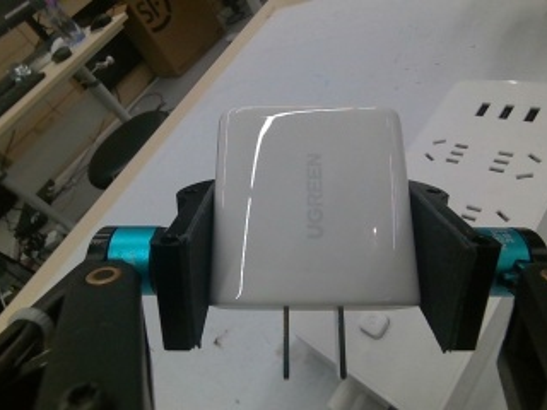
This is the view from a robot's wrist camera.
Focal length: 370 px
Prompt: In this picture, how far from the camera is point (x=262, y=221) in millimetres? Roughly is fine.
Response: 91

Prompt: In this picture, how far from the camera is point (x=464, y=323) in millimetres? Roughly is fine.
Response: 72

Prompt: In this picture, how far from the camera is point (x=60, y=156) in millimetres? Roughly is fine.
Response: 1732

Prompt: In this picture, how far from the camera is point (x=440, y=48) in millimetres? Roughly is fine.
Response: 346

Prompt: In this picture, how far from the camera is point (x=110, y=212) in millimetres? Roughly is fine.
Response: 424

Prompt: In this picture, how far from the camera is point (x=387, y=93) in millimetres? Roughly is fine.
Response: 339

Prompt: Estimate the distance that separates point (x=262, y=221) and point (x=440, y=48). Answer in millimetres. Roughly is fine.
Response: 337

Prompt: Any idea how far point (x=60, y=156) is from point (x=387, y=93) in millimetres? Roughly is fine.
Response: 1783

